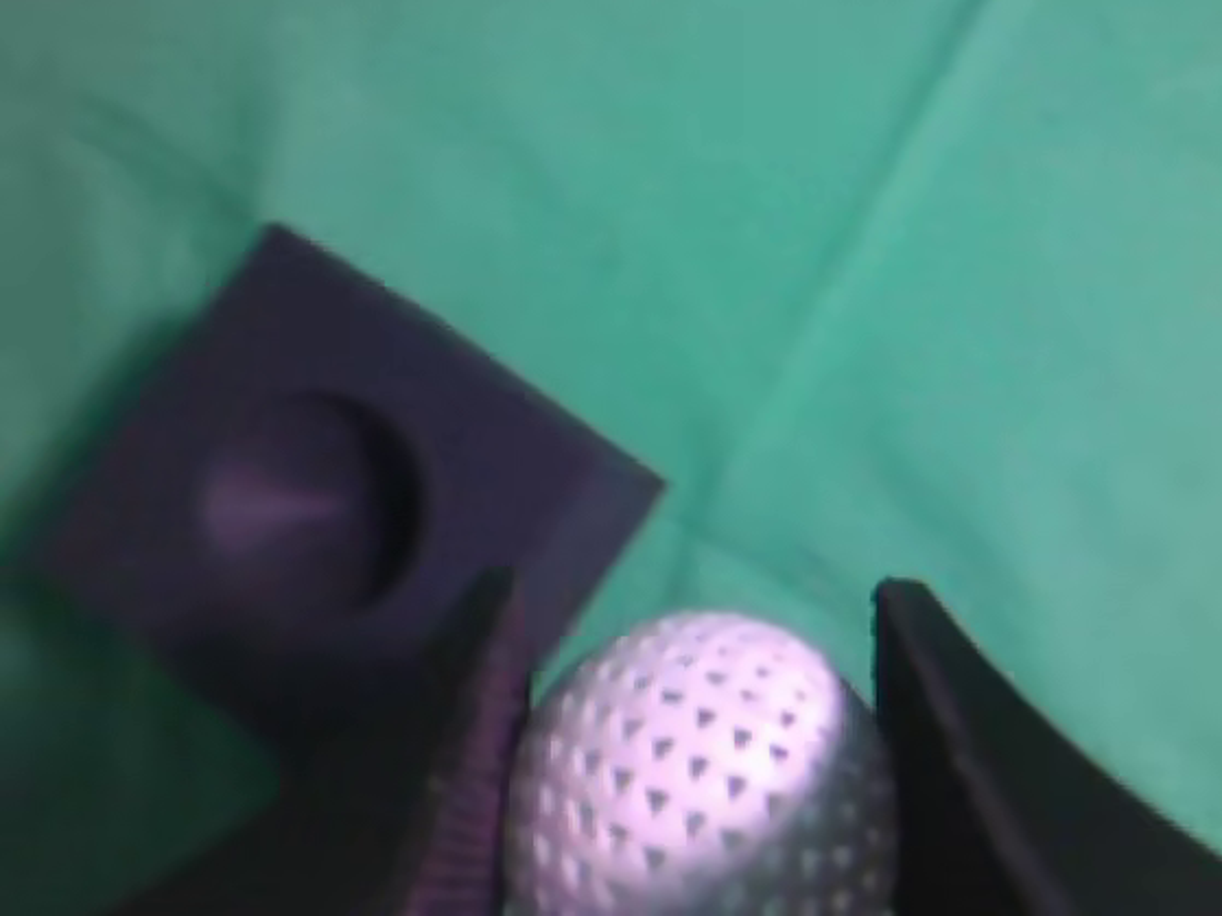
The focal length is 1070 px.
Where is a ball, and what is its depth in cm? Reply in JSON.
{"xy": [702, 772], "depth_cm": 9.5}
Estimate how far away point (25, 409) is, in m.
0.31
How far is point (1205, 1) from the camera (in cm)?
29.5
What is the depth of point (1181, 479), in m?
0.27
